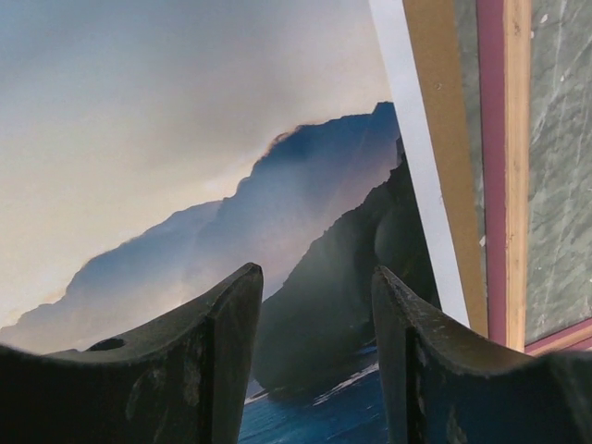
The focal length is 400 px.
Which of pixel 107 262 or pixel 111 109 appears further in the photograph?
pixel 107 262

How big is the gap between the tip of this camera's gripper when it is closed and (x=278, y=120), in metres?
0.079

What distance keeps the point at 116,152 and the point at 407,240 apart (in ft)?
0.520

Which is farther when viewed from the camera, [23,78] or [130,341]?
[23,78]

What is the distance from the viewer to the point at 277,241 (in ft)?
0.704

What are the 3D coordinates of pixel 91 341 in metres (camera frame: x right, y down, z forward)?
(-0.105, 0.062, 0.215)

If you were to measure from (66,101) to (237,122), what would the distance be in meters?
0.069

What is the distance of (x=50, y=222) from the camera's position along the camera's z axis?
188 millimetres

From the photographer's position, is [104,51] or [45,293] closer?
[104,51]

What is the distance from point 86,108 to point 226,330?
120 millimetres

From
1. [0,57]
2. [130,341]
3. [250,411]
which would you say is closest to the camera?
[130,341]

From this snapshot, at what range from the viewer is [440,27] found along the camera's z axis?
189 mm

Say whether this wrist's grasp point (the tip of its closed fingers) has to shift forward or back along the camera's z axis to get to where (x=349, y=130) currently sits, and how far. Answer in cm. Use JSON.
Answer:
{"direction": "forward", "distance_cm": 5.0}

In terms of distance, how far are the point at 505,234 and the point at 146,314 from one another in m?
0.210

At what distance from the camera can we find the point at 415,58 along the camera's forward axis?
0.192 metres

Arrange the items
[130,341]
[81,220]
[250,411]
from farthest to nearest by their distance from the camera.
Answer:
[250,411]
[81,220]
[130,341]

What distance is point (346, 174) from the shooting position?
0.681 feet

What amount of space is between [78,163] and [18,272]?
6.1 cm

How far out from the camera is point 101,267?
0.201 meters

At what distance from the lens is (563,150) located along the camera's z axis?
23.7 centimetres

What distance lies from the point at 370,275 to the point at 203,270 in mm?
95

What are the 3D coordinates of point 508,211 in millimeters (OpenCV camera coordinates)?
(126, -6, 226)

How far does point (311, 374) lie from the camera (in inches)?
10.05

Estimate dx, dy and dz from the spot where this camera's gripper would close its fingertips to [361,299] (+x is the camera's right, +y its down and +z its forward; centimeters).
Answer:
(3.3, 2.9, 9.2)

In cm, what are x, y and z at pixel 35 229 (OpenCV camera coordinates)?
(-11.6, 0.4, 18.8)

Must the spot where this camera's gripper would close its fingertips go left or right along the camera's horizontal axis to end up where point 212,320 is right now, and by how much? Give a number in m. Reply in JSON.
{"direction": "left", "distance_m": 0.027}

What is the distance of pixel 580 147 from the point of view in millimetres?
239
